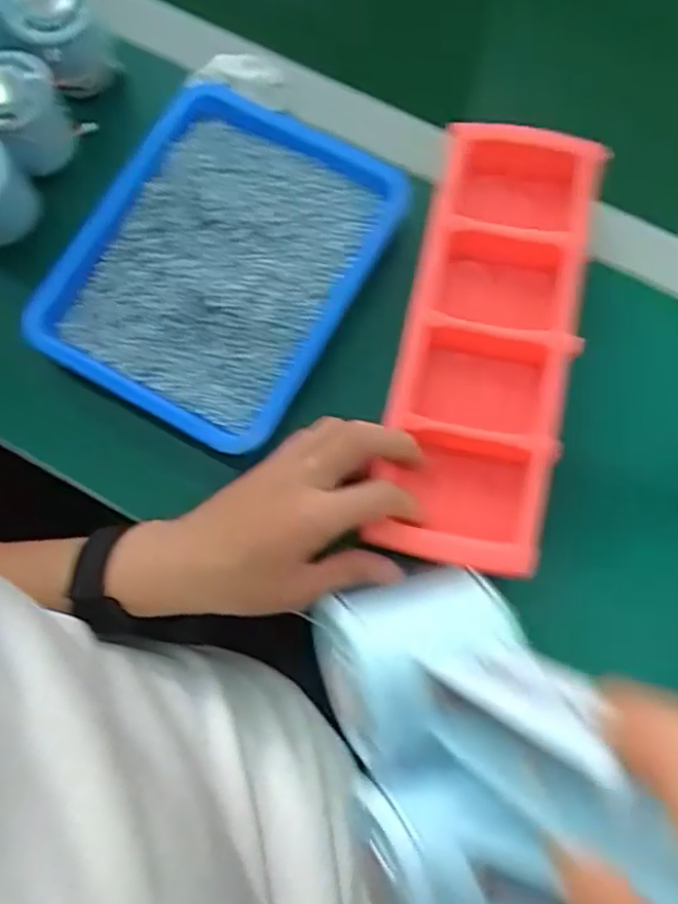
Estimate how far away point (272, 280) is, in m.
0.453
